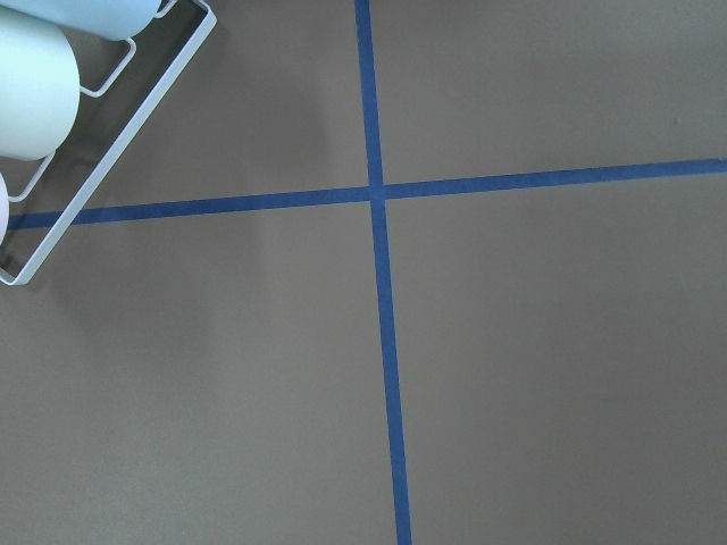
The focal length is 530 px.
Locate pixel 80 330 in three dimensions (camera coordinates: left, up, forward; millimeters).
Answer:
(196, -38, 364)

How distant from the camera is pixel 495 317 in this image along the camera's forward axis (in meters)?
0.36

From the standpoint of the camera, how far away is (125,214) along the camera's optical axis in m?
0.36

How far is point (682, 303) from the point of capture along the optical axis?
361mm

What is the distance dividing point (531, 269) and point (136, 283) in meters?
0.27

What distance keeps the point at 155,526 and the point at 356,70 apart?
0.34 metres

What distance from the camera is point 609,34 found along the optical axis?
0.36 meters

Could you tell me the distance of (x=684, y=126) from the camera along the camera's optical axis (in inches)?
14.12

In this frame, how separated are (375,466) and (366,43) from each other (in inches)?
11.39

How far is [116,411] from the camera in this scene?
0.36m

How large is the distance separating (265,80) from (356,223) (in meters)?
0.12

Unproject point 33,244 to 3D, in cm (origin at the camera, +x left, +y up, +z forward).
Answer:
(22.7, 2.1, 36.2)

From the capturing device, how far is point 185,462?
36.5 centimetres

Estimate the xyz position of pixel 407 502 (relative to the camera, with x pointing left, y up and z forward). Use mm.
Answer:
(-30, -157, 364)

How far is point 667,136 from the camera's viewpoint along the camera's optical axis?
1.178 feet

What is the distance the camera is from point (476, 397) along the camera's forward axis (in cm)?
36.3

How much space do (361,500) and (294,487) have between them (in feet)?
0.15

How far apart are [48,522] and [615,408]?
1.315ft
